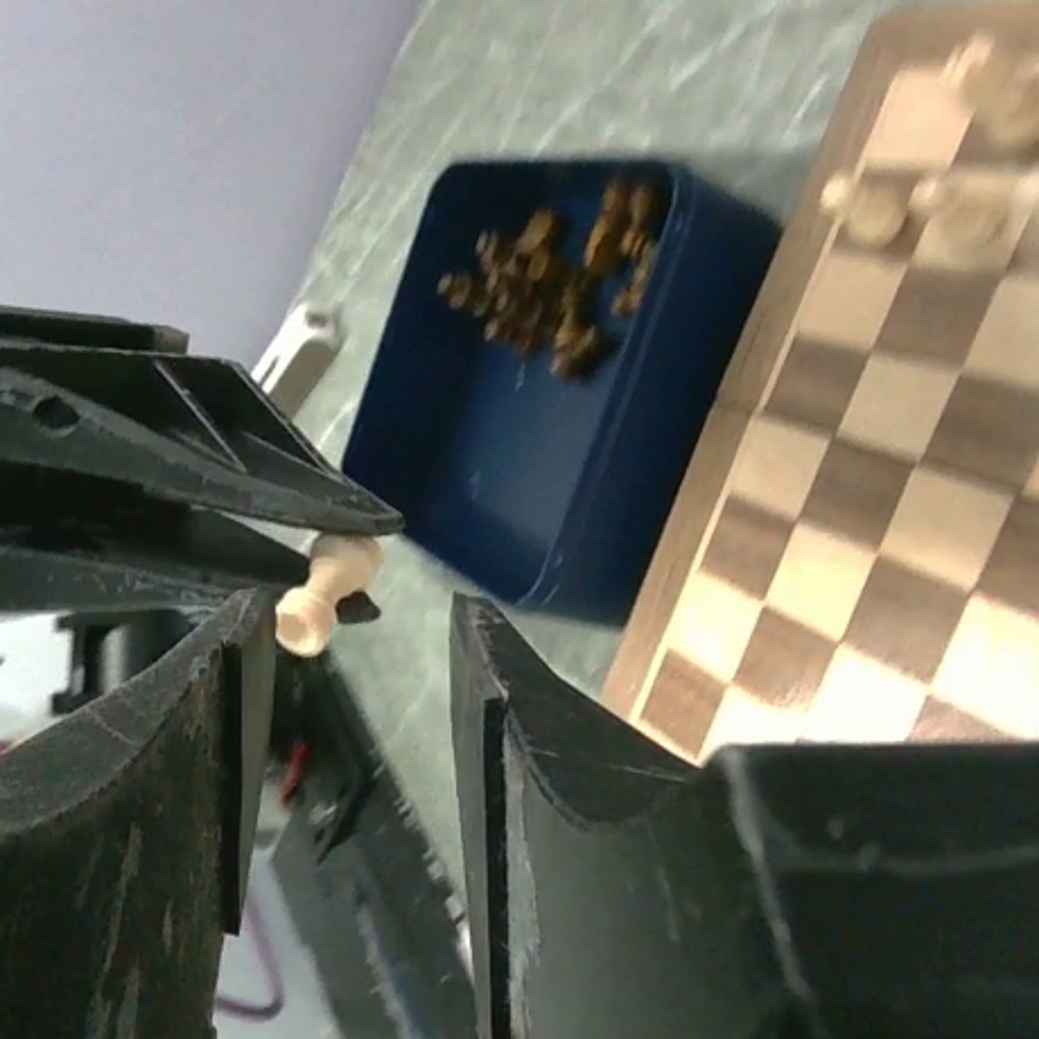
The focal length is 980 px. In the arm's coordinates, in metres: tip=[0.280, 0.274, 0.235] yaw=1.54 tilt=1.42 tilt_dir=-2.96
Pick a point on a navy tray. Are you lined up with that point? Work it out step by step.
Navy tray: at (527, 464)
Where the gripper would land if it went straight down: (999, 755)
Error right in the image ≈ -0.195 m
Error up in the image ≈ 0.172 m
Image right, in the arm's axes = (cos(yaw), sin(yaw)) = (cos(1.54), sin(1.54)) = (0.031, 1.000)
Image up, in the arm's axes = (-sin(yaw), cos(yaw)) = (-1.000, 0.031)
Move = error right * image right + error up * image up = -0.195 * (0.031, 1.000) + 0.172 * (-1.000, 0.031) = (-0.178, -0.190) m
Goal = tip + move = (0.280, 0.274) + (-0.178, -0.190) = (0.102, 0.084) m
Length of the move = sqrt((-0.178)^2 + (-0.190)^2) = 0.260 m
Lined up (within 0.02 m)? 0.260 >= 0.02, so no
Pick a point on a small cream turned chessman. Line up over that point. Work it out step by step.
Small cream turned chessman: at (346, 554)
Where the gripper would land if it went straight down: (999, 755)
Error right in the image ≈ -0.059 m
Error up in the image ≈ 0.036 m
Image right, in the arm's axes = (cos(yaw), sin(yaw)) = (cos(1.54), sin(1.54)) = (0.031, 1.000)
Image up, in the arm's axes = (-sin(yaw), cos(yaw)) = (-1.000, 0.031)
Move = error right * image right + error up * image up = -0.059 * (0.031, 1.000) + 0.036 * (-1.000, 0.031) = (-0.038, -0.058) m
Goal = tip + move = (0.280, 0.274) + (-0.038, -0.058) = (0.242, 0.216) m
Length of the move = sqrt((-0.038)^2 + (-0.058)^2) = 0.069 m
Already lined up (within 0.02 m)? 0.069 >= 0.02, so no
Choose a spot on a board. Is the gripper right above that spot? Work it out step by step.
Board: at (999, 547)
Where the gripper would land if it went straight down: (999, 755)
Error right in the image ≈ 0.014 m
Error up in the image ≈ 0.053 m
Image right, in the arm's axes = (cos(yaw), sin(yaw)) = (cos(1.54), sin(1.54)) = (0.031, 1.000)
Image up, in the arm's axes = (-sin(yaw), cos(yaw)) = (-1.000, 0.031)
Move = error right * image right + error up * image up = 0.014 * (0.031, 1.000) + 0.053 * (-1.000, 0.031) = (-0.053, 0.016) m
Goal = tip + move = (0.280, 0.274) + (-0.053, 0.016) = (0.227, 0.290) m
Length of the move = sqrt((-0.053)^2 + 0.016^2) = 0.055 m
Lined up (within 0.02 m)? 0.055 >= 0.02, so no
